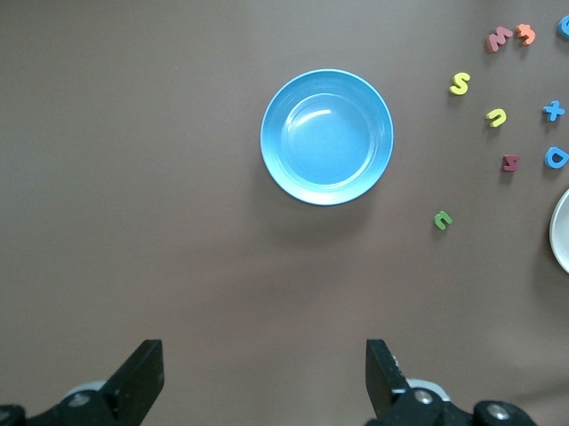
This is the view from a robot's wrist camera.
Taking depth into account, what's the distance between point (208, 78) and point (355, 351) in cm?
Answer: 50.8
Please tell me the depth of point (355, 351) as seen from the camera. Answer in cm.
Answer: 59.9
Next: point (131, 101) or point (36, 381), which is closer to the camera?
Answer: point (131, 101)
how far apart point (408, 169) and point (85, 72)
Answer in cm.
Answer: 51.2
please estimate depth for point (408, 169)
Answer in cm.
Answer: 54.3
